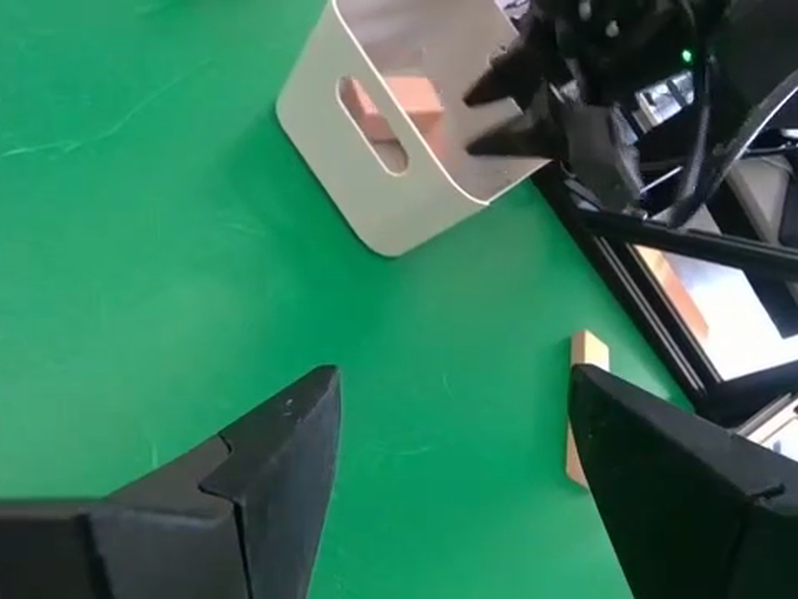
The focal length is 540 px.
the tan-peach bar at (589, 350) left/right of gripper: Right
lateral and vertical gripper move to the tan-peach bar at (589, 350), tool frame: Right 13.3 cm / down 12.2 cm
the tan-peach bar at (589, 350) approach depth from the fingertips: 28.8 cm
